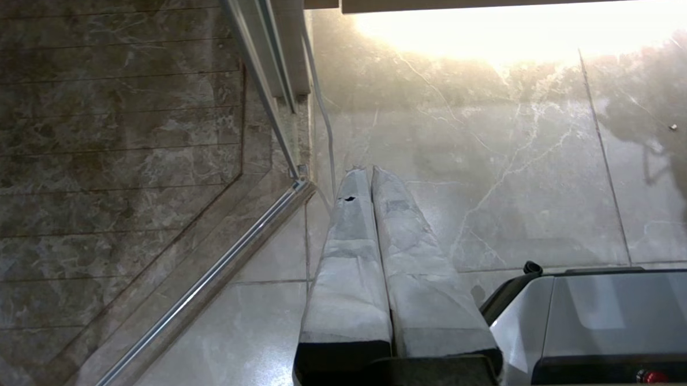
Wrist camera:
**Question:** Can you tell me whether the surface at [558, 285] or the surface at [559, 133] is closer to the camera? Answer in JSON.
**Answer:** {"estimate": "surface at [558, 285]"}

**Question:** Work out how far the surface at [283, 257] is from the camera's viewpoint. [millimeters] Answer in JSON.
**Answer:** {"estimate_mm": 653}

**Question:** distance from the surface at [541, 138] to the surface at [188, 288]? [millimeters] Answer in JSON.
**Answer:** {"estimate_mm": 689}

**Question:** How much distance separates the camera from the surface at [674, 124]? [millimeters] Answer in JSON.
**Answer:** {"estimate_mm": 728}

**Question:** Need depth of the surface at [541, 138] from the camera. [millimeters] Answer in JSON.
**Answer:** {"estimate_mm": 717}

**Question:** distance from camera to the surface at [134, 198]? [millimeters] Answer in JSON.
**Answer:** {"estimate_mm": 657}

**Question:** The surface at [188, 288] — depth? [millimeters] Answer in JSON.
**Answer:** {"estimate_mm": 605}

